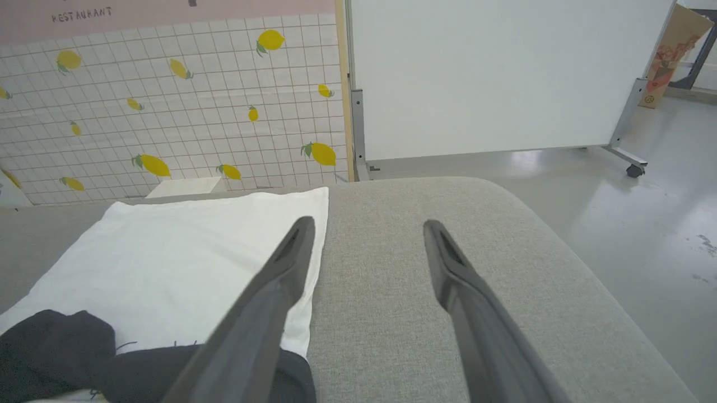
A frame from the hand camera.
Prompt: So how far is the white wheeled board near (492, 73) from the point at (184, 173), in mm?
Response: Around 1186 mm, point to point.

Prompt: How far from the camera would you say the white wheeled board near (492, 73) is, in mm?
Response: Somewhere near 1010 mm.

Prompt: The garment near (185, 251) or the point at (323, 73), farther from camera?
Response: the point at (323, 73)

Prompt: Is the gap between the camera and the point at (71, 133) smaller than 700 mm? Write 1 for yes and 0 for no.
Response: 0

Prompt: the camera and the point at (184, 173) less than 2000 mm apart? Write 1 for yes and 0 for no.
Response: 1

